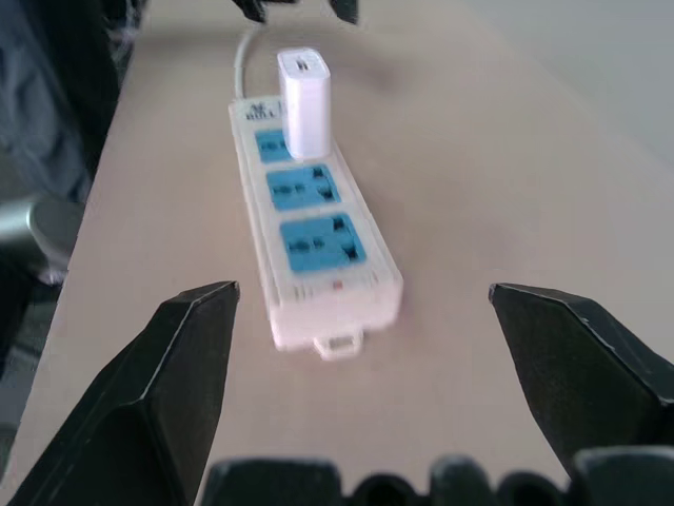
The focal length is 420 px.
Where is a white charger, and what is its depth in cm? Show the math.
Position in the image: (302, 69)
Opposite edges: (302, 49), (311, 158)
Apparent size = √((311 − 302)² + (158 − 49)²) = 109 px
Real size ≈ 5.5 cm
Distance = focal length × real size / apparent size = 420 × 5.5 / 109 = 21.2 cm
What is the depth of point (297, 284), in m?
0.164
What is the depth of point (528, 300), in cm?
8.7
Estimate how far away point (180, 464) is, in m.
0.065
